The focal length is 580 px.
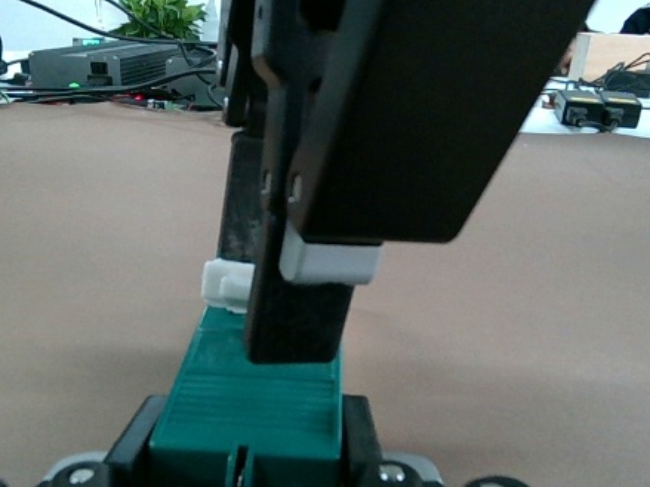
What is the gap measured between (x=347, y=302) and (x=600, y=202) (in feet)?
1.098

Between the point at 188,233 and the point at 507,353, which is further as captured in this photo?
the point at 188,233

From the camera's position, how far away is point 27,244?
294 millimetres

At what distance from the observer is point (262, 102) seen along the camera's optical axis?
0.510 ft

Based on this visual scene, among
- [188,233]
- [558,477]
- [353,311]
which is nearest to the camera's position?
[558,477]

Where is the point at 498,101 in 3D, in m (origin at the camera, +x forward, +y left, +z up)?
(0.090, -0.027, 0.022)

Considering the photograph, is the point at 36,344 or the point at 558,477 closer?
the point at 558,477

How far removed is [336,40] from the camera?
3.56 inches

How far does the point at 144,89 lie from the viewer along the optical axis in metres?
0.641

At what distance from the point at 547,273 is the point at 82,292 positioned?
224mm

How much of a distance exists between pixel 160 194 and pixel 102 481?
0.929 feet

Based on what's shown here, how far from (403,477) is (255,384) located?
4.7 centimetres

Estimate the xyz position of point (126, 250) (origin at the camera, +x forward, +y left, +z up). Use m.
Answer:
(0.292, 0.103, -0.004)

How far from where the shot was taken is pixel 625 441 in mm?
182

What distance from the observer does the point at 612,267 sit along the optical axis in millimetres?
305

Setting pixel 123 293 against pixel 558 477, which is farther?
pixel 123 293

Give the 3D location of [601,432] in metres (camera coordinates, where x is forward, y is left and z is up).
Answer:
(0.185, -0.087, -0.060)

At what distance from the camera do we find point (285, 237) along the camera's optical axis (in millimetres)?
118

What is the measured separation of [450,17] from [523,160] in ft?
1.491

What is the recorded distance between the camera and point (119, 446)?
0.424 ft

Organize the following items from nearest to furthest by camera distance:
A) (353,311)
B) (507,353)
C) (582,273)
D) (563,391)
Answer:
(563,391)
(507,353)
(353,311)
(582,273)

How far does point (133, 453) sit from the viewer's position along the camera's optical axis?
0.126 meters

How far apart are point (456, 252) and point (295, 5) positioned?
0.736ft
